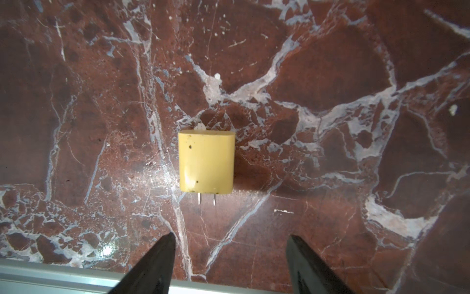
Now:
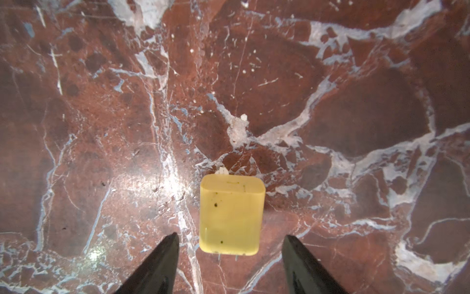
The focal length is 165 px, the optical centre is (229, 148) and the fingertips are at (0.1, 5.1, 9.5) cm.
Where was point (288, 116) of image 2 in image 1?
[257, 74]
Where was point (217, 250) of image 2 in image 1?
[193, 189]
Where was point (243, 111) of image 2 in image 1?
[216, 71]
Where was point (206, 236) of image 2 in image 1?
[182, 176]
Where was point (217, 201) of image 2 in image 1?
[191, 143]
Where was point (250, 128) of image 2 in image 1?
[223, 86]
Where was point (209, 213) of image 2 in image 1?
[184, 154]
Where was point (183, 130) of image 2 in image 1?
[165, 89]
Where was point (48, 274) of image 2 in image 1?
[55, 222]
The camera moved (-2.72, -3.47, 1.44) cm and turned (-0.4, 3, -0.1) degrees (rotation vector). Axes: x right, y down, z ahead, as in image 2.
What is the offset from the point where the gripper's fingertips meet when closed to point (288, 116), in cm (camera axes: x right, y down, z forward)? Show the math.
In image 1: (257, 74)
Lens distortion: small, but non-square pixels can throw off triangulation
Depth by eye ~ 11.9 cm
Right of the camera ~ 4.3 cm
Down from the camera ~ -2.1 cm
Offset = (right, down, depth) - fingertips = (4.3, -2.1, 11.9) - (0.1, 5.1, 9.5) = (4.2, -7.2, 2.4) cm
Would closing now pinch that exact spot? no
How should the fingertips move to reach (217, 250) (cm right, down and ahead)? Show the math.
In image 1: (193, 189)
Lens distortion: small
With the camera's turn undone = (193, 189) rotated by (0.4, -3, 0.1) degrees = (184, 188)
Disparity in y = 188 - 250 = -62 px
Pixels from centre = 188 - 148 = 40 px
Depth = (focal length * move down - pixels from centre * move ahead) / disparity = (165 * (-3.47) - 40 * 1.44) / (-62) = (-572.55 - 57.6) / (-62) = -630.15 / (-62) = 10.2 cm
Right of the camera ~ -0.8 cm
Down from the camera ~ 5.9 cm
Offset = (right, down, depth) - fingertips = (-0.8, 5.9, 10.2) - (0.1, 5.1, 9.5) = (-0.9, 0.8, 0.7) cm
Would closing now pinch that exact spot? maybe
